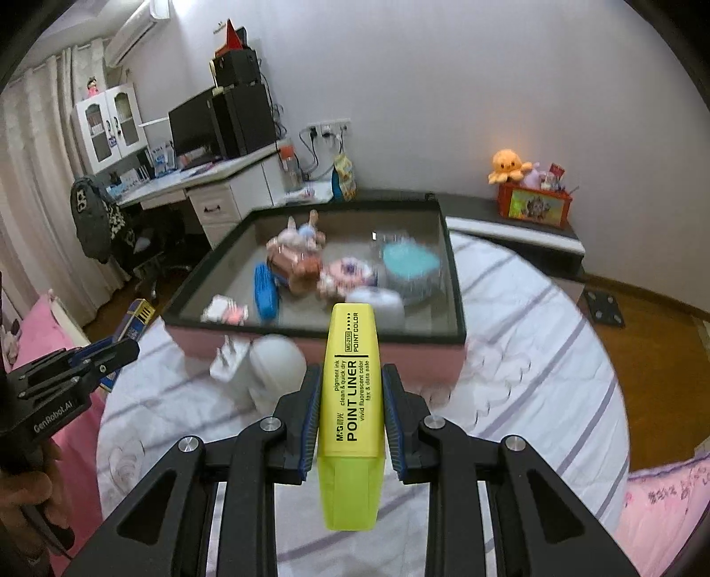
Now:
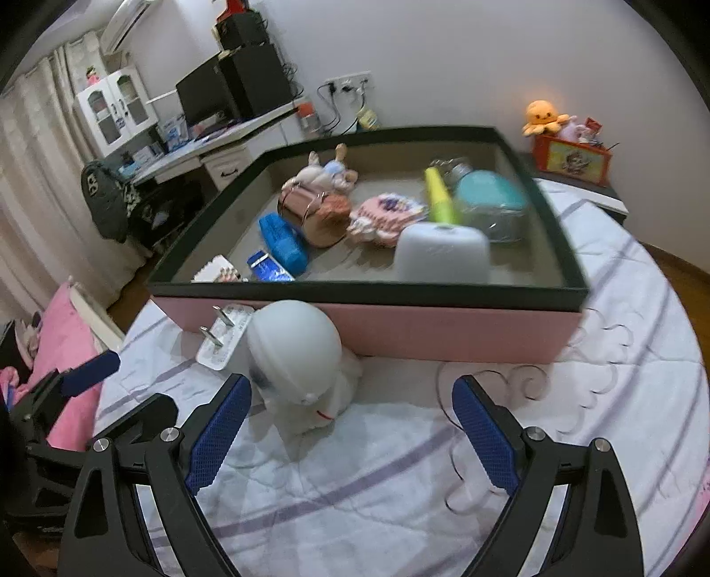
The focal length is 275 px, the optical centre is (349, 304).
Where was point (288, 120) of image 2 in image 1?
[270, 162]
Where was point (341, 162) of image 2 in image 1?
[313, 226]
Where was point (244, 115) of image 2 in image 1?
[230, 152]
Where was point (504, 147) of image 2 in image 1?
[441, 217]
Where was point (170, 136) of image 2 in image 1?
[157, 162]
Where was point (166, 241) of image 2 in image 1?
[145, 267]
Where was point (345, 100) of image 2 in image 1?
[324, 145]
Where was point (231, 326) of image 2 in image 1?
[234, 352]
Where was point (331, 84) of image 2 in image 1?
[312, 130]
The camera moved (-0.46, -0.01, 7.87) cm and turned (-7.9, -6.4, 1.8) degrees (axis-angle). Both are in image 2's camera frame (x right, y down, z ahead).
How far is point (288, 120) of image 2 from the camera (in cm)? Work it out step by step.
Match in image 1: (270, 162)
Lens distortion: too large to triangulate
Estimated depth ≈ 105.3 cm
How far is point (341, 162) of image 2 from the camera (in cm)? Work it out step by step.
Match in image 1: (313, 226)
Lens distortion: too large to triangulate
Estimated depth ≈ 27.3 cm
